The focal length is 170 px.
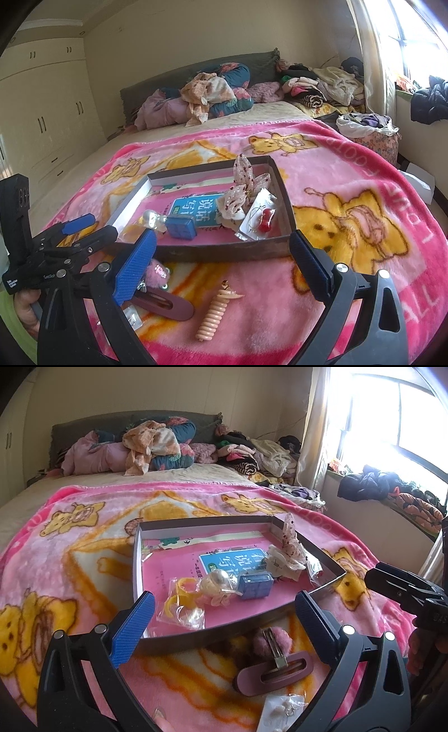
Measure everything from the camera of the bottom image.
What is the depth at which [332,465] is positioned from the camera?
1516 mm

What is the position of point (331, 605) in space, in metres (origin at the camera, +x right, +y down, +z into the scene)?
(0.170, 0.094, 0.222)

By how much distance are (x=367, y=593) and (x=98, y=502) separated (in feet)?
2.458

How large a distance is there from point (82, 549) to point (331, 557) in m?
0.541

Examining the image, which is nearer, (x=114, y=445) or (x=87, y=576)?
(x=87, y=576)

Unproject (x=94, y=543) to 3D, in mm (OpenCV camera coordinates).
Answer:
(-247, -6, 262)

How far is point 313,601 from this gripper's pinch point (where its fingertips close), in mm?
68

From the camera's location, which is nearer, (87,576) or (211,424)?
(87,576)

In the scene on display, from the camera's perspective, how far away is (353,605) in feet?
0.735

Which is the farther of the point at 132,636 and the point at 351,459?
the point at 351,459

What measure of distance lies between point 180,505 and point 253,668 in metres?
0.431

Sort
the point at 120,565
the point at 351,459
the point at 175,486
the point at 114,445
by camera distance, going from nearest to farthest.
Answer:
the point at 120,565 → the point at 175,486 → the point at 114,445 → the point at 351,459

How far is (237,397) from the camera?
66.72 inches

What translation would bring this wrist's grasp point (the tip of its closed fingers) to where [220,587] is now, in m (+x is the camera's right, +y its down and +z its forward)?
(-0.003, 0.010, 0.053)

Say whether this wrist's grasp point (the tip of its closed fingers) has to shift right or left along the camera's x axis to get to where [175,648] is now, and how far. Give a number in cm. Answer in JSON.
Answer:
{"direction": "left", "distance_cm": 4.5}

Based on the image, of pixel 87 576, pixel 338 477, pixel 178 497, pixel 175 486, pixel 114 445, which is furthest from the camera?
pixel 338 477

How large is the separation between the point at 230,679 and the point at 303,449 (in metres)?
2.037

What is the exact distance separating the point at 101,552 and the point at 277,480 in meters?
1.793

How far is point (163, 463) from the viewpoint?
1.014 m

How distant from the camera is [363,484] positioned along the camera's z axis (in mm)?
1129

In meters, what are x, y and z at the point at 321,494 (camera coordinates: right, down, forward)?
(1.104, -0.584, 1.677)

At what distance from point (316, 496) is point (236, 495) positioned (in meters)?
1.165

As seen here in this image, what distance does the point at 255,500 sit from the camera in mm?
634

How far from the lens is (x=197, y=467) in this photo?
1.213 metres

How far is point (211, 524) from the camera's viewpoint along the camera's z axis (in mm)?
345

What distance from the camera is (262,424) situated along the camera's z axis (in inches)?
80.16

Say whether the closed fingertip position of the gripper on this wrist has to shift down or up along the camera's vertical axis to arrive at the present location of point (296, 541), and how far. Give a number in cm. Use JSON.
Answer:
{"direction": "up", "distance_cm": 4.2}
